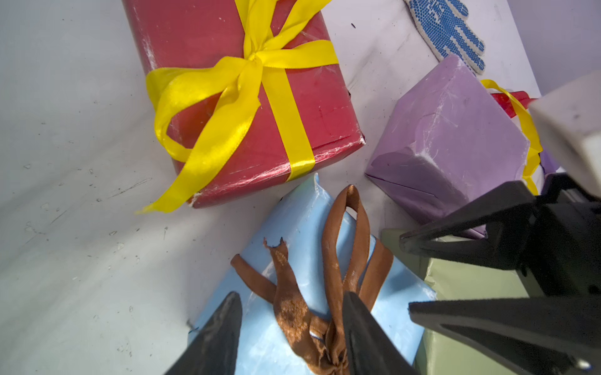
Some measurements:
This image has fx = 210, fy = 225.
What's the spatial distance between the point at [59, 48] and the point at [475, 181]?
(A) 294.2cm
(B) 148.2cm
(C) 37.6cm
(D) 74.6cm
C
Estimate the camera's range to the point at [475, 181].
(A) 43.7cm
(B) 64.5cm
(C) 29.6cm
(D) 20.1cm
D
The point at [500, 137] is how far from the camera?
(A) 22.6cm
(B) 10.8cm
A
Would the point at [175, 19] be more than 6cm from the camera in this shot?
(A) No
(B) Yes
B
